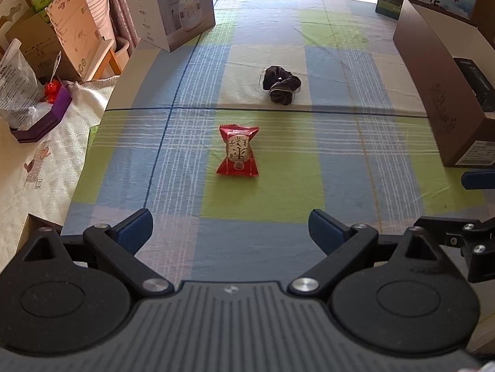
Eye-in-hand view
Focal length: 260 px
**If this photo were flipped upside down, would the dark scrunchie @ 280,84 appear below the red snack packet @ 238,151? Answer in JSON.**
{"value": "yes"}

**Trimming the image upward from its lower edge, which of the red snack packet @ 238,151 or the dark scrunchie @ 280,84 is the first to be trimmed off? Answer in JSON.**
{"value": "the red snack packet"}

